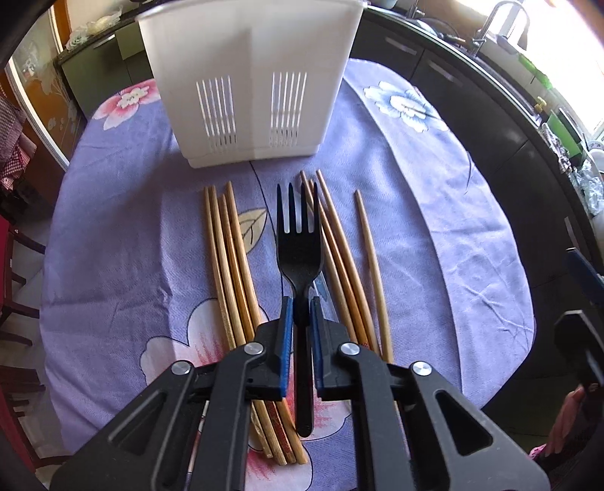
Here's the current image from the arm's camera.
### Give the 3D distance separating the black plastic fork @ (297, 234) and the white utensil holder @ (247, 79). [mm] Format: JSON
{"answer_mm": 113}

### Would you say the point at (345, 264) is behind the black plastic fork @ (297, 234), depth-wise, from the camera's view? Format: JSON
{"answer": true}

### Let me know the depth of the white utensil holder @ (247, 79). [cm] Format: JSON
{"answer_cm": 12.6}

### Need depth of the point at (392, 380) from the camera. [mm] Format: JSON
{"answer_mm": 65}

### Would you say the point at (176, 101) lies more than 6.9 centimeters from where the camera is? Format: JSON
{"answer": true}

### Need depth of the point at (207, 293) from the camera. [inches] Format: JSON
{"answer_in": 6.4}

